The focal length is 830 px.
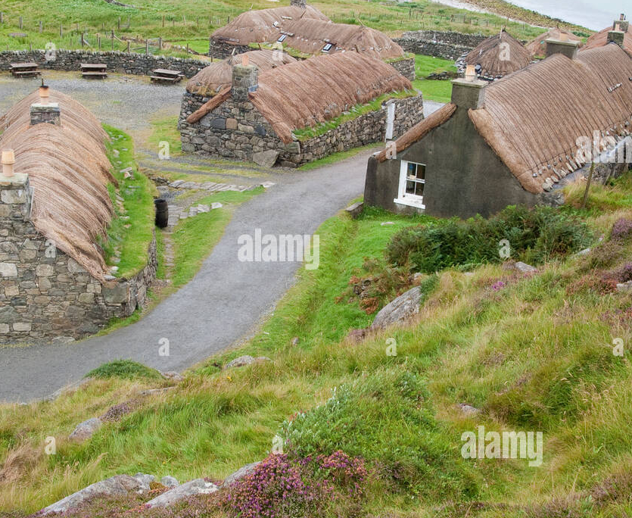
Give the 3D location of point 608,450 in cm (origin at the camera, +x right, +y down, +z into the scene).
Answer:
(315, 206, 908)

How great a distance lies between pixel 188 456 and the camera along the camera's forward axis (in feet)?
40.9

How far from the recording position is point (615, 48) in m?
33.8

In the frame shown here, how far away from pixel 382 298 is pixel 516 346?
8.29 metres

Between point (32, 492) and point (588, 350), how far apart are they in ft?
25.8

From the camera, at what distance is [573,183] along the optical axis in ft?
81.1

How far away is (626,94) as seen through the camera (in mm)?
31631

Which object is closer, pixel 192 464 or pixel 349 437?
pixel 349 437

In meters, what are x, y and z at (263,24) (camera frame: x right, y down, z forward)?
(-3.42, -15.04, 53.96)

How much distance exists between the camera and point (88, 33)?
2310 inches

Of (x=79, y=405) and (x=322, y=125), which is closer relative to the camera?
(x=79, y=405)

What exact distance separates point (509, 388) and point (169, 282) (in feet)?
47.9

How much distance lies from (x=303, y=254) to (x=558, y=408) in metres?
15.9

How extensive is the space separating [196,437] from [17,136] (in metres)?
17.6

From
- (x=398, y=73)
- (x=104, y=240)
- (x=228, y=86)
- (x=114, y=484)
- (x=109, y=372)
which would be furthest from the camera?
(x=398, y=73)

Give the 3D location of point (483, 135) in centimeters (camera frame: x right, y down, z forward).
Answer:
(490, -363, 2486)

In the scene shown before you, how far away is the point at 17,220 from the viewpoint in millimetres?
19906

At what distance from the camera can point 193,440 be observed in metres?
12.8

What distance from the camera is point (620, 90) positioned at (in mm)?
31481

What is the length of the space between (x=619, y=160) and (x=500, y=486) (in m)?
20.0

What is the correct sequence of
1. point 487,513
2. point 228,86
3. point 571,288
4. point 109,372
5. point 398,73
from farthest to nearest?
point 398,73 → point 228,86 → point 109,372 → point 571,288 → point 487,513

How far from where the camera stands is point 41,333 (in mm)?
20783

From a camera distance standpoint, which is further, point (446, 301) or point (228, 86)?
point (228, 86)
